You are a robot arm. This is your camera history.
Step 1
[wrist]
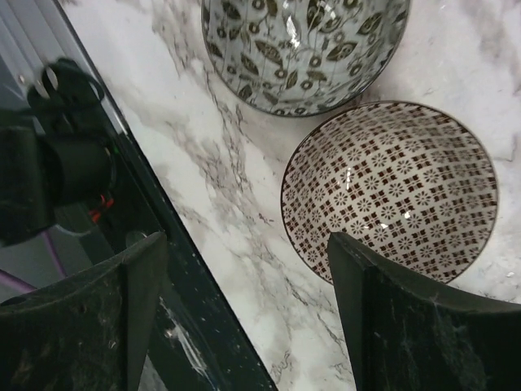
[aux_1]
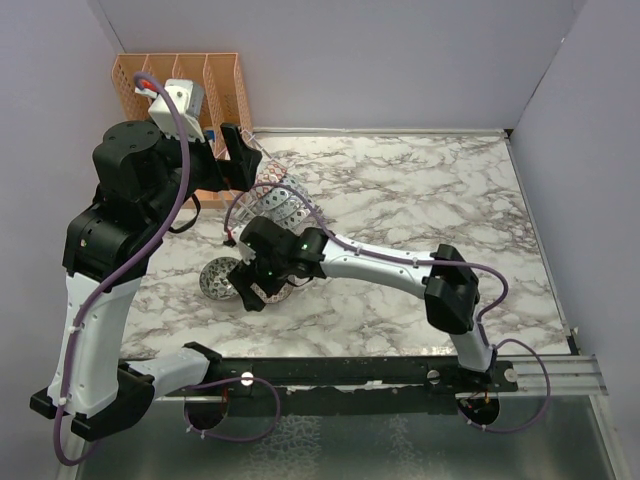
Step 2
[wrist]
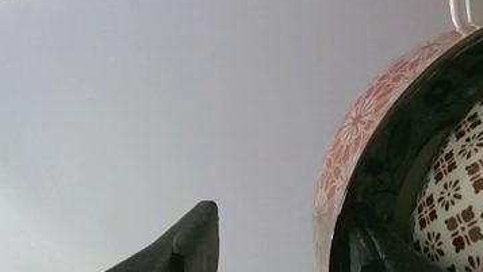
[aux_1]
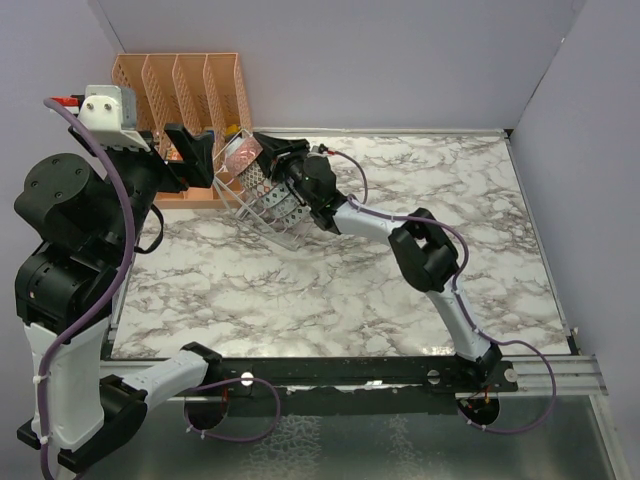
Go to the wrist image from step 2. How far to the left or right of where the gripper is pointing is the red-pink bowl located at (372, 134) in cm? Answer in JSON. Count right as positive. {"right_cm": 2.3}
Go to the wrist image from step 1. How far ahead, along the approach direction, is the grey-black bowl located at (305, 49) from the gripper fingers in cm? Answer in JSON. {"estimate_cm": 13.8}
